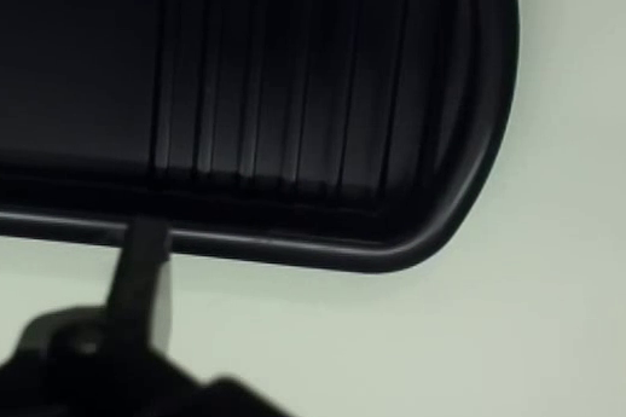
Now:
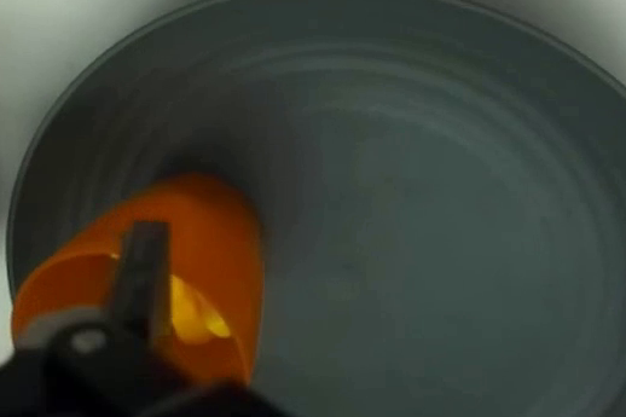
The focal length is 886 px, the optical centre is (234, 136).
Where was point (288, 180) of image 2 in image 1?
out of view
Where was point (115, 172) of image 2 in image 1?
out of view
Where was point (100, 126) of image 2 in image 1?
out of view
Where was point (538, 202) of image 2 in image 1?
out of view
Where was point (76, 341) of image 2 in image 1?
on the gripper
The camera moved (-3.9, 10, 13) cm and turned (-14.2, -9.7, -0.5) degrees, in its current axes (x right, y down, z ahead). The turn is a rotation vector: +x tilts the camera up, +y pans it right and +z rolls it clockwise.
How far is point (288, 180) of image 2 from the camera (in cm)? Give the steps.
Same point in image 1: out of view, so can't triangulate
Depth: about 32.8 cm
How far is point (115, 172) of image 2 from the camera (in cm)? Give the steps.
Same point in image 1: out of view, so can't triangulate
Depth: about 32.8 cm
